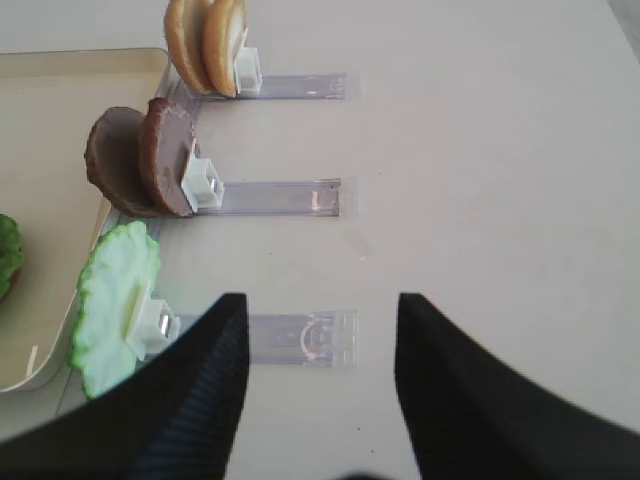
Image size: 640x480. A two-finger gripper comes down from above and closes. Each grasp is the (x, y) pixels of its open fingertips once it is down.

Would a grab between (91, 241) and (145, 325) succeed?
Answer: Yes

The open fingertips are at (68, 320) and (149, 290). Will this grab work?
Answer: Yes

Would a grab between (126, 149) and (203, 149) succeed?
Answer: Yes

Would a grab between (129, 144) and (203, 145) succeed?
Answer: Yes

